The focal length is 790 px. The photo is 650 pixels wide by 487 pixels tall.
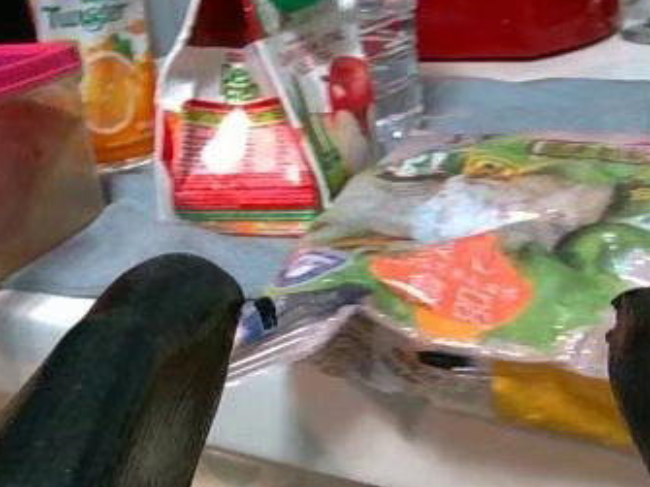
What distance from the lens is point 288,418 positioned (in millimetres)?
217

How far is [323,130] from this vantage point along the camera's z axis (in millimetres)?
269

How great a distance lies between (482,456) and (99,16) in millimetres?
250

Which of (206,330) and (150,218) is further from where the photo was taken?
(150,218)

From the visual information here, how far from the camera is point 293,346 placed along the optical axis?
16.8cm

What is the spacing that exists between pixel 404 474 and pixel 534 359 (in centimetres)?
7.1

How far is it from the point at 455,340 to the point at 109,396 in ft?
0.32

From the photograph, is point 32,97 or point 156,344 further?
point 32,97

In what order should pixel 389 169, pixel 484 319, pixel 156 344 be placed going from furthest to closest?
1. pixel 389 169
2. pixel 484 319
3. pixel 156 344

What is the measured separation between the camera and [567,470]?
17.9 cm

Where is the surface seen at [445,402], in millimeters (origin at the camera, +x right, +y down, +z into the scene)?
(26, 34, 167)

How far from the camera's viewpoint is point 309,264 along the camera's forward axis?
177 mm

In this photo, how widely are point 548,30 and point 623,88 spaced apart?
0.10m

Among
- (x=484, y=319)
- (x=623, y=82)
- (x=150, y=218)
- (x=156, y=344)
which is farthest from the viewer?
(x=623, y=82)

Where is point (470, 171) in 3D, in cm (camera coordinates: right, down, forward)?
(4.4, -2.2, 23.3)

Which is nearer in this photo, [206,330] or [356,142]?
[206,330]

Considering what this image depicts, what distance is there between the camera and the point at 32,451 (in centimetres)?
6.2

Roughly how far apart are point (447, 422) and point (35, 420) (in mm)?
139

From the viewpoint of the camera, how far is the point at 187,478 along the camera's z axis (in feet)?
0.29

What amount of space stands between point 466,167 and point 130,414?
182 mm

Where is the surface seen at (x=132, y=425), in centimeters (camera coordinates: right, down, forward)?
(-1.6, 1.5, 6.6)

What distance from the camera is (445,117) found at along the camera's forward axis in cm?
37.8

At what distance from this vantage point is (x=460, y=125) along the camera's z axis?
36.6 centimetres
